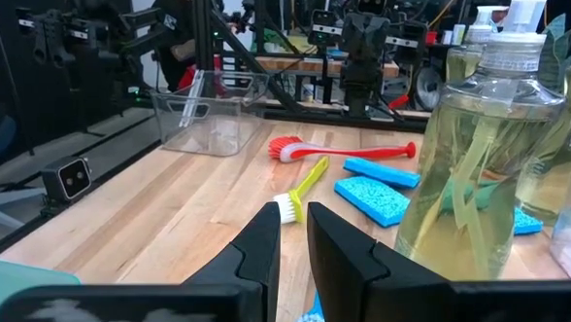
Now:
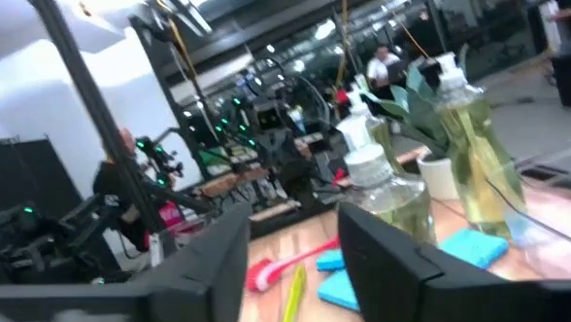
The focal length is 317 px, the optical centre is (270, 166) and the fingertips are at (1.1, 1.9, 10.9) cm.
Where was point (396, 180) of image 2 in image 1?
[533, 81]
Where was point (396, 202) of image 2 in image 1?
[509, 111]
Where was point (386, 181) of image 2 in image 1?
[523, 76]
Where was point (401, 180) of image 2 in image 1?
[537, 85]
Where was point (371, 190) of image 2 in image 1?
[499, 76]
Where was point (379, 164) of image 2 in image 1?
[528, 53]
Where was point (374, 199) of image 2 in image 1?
[494, 89]
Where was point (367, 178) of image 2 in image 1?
[503, 62]
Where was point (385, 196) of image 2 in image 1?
[506, 92]
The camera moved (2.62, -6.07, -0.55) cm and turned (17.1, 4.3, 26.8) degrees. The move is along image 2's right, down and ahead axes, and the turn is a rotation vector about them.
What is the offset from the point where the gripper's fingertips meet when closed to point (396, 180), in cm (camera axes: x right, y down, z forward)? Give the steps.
Match in image 1: (533, 81)
Lens distortion: small
With the camera's turn undone = (533, 81) rotated by (-17.1, -4.3, -26.8) degrees = (441, 86)
Shift in y = 86 - 180 = -94 px
Pixels from centre = 86 - 166 = -80 px
Depth = (focal length * move down - pixels from centre * move ahead) / shift = (317 * (-6.07) - (-80) * (-0.55)) / (-94) = (-1924.19 - 44) / (-94) = -1968.19 / (-94) = 20.9 cm
Right of the camera = (x - centre x) * depth / focal length = (396 - 270) * 20.9 / 317 = 8.3 cm
Down from the camera = (y - centre y) * depth / focal length = (180 - 166) * 20.9 / 317 = 0.9 cm
From the fingertips = (right, down, depth) - fingertips = (8.3, 0.9, 20.9) - (1.1, 1.9, 10.9) = (7.2, -1.0, 10.0) cm
Between the fingers? no
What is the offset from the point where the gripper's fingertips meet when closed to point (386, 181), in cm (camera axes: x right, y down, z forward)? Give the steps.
Match in image 1: (523, 76)
Lens distortion: small
With the camera's turn undone = (523, 76) rotated by (-17.1, -4.3, -26.8) degrees = (431, 86)
Shift in y = 86 - 181 = -95 px
Pixels from centre = 86 - 166 = -80 px
Depth = (focal length * move down - pixels from centre * move ahead) / shift = (317 * (-6.07) - (-80) * (-0.55)) / (-95) = (-1924.19 - 44) / (-95) = -1968.19 / (-95) = 20.7 cm
Right of the camera = (x - centre x) * depth / focal length = (386 - 270) * 20.7 / 317 = 7.6 cm
Down from the camera = (y - centre y) * depth / focal length = (181 - 166) * 20.7 / 317 = 1.0 cm
From the fingertips = (right, down, depth) - fingertips = (7.6, 1.0, 20.7) - (1.1, 1.9, 10.9) = (6.5, -0.9, 9.8) cm
Between the fingers? no
